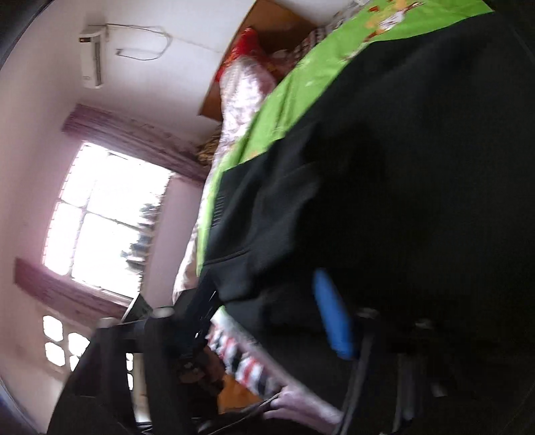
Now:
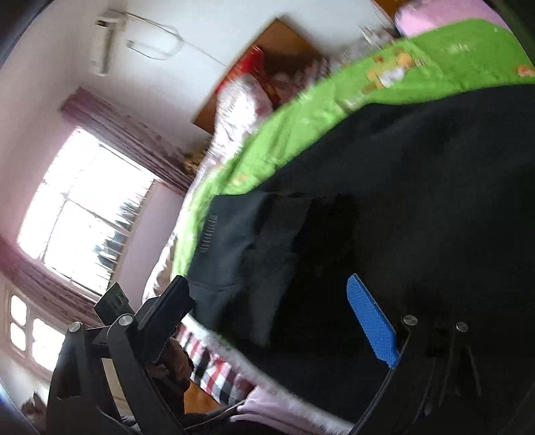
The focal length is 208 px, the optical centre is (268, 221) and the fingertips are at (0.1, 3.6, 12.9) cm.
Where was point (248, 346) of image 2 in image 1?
[271, 337]
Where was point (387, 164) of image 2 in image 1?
[406, 99]
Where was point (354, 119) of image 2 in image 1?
[359, 61]
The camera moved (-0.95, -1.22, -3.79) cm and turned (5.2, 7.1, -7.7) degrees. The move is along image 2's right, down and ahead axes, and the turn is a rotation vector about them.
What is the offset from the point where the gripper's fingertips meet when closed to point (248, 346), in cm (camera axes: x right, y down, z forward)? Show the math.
Same point in image 1: (271, 337)
Lens distortion: too large to triangulate
Estimated depth ≈ 19.1 cm
Right of the camera ≈ -2.2 cm
Down from the camera ≈ 13.3 cm
Offset = (right, down, depth) - fingertips = (-2.2, 13.3, 19.1) - (0.1, 3.6, 12.9) = (-2.3, 9.7, 6.2) cm
Is that point where the fingertips would close? no
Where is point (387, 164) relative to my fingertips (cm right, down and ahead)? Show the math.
Same point in image 1: (406, 99)
Lens distortion: too large to triangulate
Estimated depth ≈ 16.0 cm
Right of the camera ≈ 10.7 cm
Down from the camera ≈ -5.2 cm
Offset = (right, down, depth) - fingertips = (10.7, -5.2, 16.0) - (0.1, 3.6, 12.9) = (10.6, -8.8, 3.1) cm
Is that point where the fingertips would close? no
